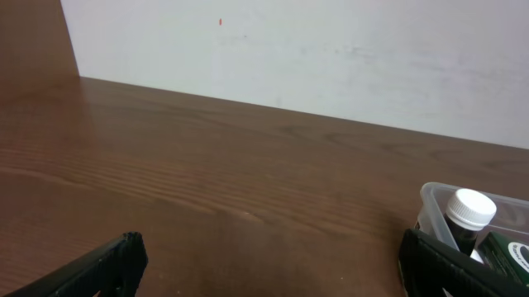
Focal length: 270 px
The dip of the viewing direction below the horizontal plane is 31 deg.
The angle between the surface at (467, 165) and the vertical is 90 deg.
